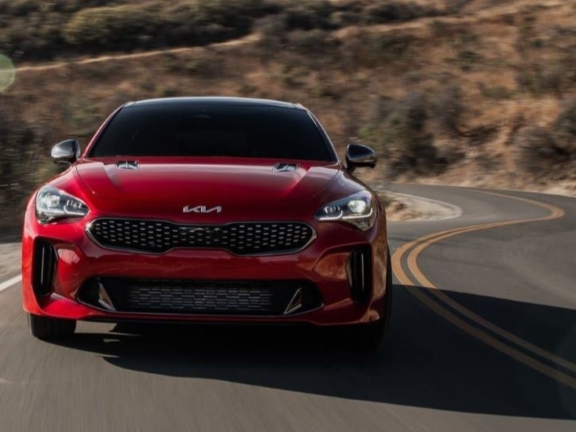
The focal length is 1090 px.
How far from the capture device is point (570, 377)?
20.8ft

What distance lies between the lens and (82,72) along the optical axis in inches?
2131

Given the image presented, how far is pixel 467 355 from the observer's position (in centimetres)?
688

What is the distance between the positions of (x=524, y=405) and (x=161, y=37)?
57912 mm

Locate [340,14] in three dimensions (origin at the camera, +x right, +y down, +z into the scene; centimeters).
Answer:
(326, -1248, 6729)

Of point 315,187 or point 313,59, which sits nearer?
point 315,187

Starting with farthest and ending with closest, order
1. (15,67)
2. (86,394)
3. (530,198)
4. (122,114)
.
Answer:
1. (15,67)
2. (530,198)
3. (122,114)
4. (86,394)

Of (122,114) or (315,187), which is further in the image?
(122,114)

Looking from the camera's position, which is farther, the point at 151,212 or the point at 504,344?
the point at 504,344

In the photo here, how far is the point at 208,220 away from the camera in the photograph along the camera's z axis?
5.95m

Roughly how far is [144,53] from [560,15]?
25.1 metres

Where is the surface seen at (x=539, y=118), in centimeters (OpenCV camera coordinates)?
(1057, -408, 4562)

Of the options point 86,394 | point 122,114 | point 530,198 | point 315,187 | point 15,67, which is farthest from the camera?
point 15,67

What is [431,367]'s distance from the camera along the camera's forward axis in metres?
6.41

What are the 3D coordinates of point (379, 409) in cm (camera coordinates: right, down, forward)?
(45, 96, 536)

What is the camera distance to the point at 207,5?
65472 millimetres

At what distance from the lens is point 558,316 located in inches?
357

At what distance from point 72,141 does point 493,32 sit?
2287 inches

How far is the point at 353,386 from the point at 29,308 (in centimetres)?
192

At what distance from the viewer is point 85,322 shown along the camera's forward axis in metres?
7.43

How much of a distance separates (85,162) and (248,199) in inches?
60.0

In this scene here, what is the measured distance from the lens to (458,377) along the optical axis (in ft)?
20.3

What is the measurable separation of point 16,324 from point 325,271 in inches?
99.1
